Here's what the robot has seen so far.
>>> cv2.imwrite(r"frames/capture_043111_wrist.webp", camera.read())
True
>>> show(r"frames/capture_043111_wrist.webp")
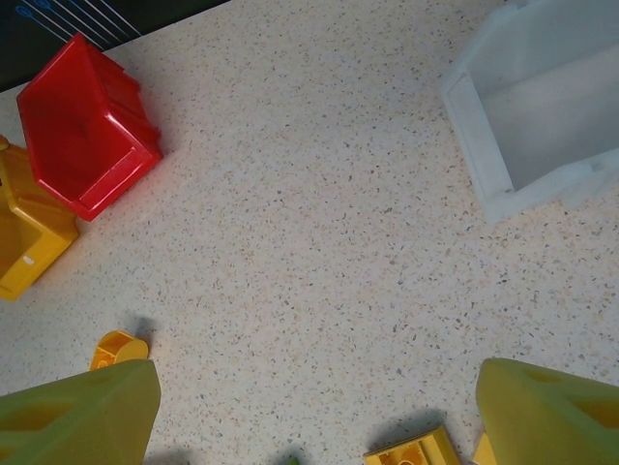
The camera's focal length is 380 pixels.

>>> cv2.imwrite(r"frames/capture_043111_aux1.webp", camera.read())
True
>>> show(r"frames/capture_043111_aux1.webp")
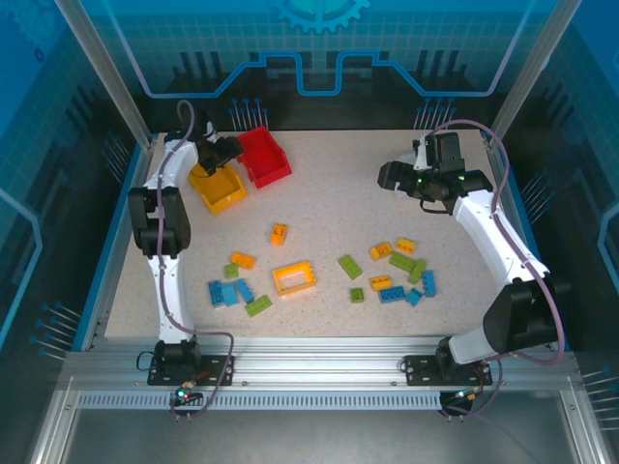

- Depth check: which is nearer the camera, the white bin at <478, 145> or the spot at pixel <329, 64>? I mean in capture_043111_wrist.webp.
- the white bin at <478, 145>
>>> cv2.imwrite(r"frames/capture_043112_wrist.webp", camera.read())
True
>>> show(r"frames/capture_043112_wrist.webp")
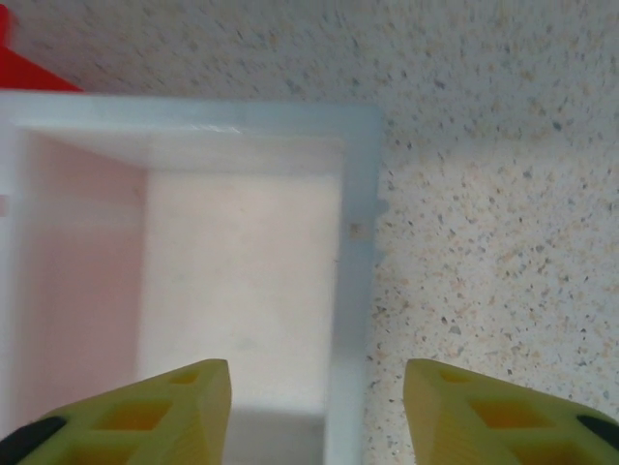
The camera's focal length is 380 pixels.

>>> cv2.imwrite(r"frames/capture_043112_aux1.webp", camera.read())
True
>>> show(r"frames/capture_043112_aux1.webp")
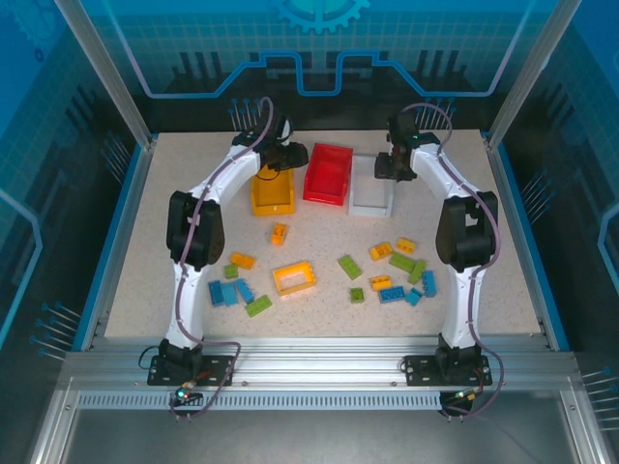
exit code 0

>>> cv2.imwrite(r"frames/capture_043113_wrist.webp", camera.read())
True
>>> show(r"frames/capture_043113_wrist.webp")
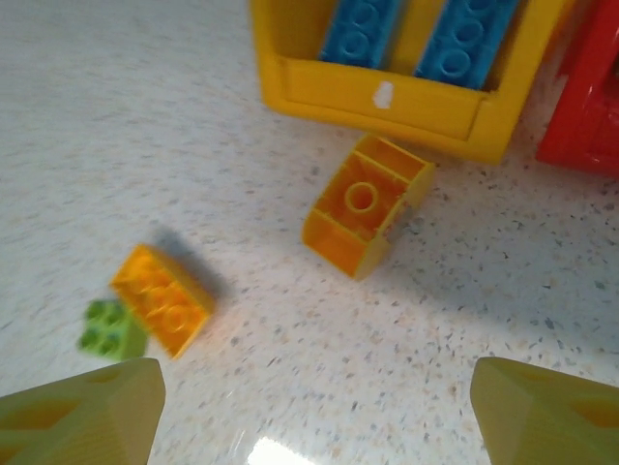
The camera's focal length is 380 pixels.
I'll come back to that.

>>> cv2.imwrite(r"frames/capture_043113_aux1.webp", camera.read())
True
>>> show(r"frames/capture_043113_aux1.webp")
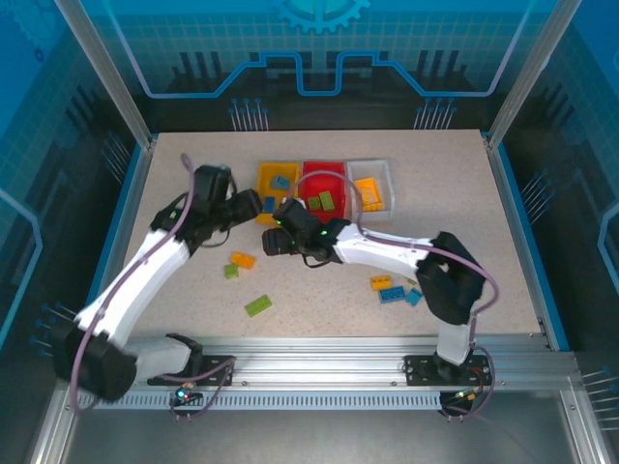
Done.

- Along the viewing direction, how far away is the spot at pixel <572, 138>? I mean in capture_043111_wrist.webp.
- 10.7 inches
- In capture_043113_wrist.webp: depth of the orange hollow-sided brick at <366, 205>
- 6.4 inches
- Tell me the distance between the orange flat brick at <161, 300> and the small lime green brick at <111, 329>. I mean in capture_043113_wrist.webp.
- 1.5 inches
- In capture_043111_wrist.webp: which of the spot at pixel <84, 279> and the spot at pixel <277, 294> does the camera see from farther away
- the spot at pixel <84, 279>
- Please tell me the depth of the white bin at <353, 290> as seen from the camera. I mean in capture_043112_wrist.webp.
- 4.2 inches
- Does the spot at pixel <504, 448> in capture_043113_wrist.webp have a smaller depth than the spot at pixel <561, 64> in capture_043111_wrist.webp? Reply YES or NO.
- YES
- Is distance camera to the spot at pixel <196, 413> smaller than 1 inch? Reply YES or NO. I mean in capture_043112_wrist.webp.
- NO
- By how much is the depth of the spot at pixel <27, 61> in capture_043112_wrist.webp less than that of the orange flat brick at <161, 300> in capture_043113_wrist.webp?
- 2.7 inches
